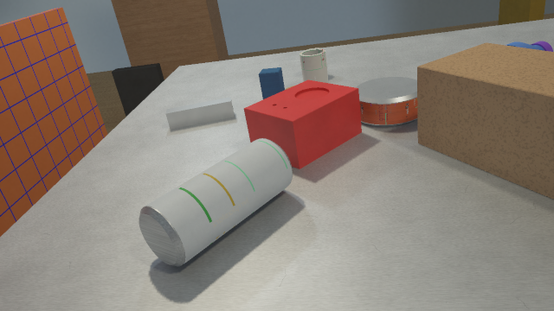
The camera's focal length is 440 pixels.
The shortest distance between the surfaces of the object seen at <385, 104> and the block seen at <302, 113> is 15mm.
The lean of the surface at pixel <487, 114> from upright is 0 deg.
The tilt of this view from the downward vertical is 64 deg.
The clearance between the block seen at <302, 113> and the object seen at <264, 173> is 36mm.
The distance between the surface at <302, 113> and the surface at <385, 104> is 110mm.
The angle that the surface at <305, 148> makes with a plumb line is 0 deg.
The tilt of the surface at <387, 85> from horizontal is 0 deg.
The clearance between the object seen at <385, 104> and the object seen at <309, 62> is 94mm.
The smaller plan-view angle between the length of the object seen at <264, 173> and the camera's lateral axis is 49 deg.
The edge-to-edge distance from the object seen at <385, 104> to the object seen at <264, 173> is 153mm.
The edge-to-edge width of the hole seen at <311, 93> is 39mm.
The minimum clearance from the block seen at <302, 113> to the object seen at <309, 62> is 100mm.
